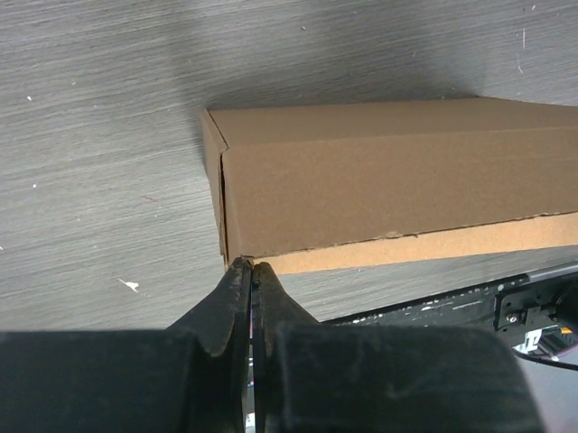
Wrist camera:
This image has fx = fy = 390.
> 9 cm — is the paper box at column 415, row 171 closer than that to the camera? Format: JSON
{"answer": false}
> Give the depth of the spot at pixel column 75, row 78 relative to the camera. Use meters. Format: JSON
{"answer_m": 0.291}
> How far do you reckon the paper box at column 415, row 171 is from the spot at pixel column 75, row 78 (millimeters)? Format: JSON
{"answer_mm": 264}
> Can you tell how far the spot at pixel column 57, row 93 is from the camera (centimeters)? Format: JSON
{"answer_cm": 29.2}
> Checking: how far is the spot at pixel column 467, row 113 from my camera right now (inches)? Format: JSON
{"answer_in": 11.1}
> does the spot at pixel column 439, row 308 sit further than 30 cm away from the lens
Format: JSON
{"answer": true}
